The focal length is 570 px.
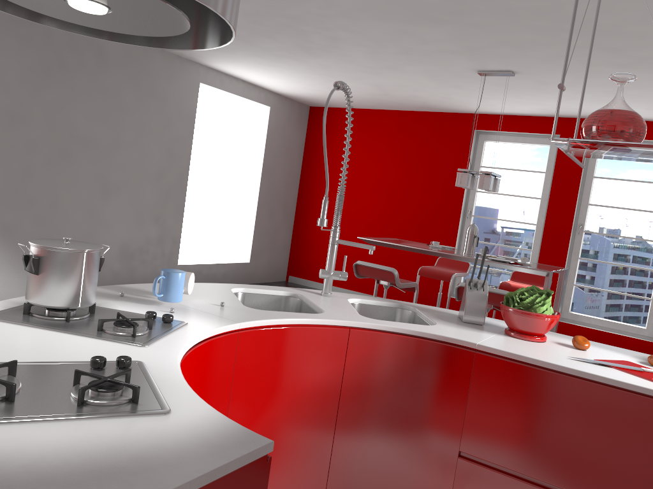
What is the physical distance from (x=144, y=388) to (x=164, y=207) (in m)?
5.37

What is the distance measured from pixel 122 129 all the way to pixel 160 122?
49 cm

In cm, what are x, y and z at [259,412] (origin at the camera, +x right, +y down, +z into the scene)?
(-23, 58, 194)

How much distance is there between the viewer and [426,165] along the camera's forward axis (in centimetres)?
730

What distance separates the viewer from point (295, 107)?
7.97 m

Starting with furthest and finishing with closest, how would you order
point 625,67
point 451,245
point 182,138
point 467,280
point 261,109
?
point 261,109 > point 451,245 > point 182,138 > point 625,67 > point 467,280

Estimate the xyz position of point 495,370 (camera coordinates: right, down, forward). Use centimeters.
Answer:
(58, 44, 196)

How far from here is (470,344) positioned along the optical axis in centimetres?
200

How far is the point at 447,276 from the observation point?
18.9 feet

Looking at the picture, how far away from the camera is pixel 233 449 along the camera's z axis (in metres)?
0.93

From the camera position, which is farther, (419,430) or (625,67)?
(625,67)

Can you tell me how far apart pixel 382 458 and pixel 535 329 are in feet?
2.48

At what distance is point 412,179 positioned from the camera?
7.40 m

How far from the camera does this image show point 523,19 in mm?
3567

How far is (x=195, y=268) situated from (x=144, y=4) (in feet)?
19.1

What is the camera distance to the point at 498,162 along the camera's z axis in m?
6.93

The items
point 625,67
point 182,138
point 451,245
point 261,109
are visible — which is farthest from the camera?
point 261,109

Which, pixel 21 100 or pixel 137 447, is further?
pixel 21 100

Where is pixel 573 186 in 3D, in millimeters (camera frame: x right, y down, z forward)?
(2782, -657, 6368)

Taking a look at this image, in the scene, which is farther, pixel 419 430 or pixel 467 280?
pixel 467 280

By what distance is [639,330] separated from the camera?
611 centimetres

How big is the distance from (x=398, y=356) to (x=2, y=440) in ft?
4.75

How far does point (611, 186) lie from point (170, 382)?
246 inches
